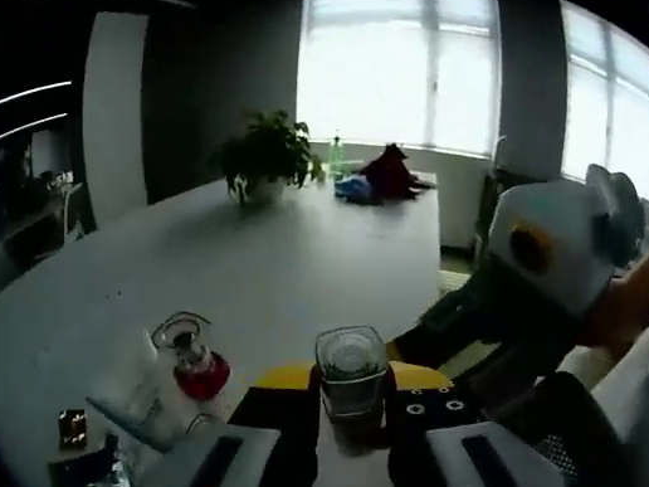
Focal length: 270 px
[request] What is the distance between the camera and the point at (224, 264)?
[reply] 55.9 cm.
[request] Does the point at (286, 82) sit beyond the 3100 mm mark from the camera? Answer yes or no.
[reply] No.
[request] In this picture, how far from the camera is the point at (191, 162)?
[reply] 280.2 cm.
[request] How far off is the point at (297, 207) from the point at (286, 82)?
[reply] 186.6 cm.
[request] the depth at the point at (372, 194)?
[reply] 103.9 cm.
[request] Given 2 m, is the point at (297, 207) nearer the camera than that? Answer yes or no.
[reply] Yes.
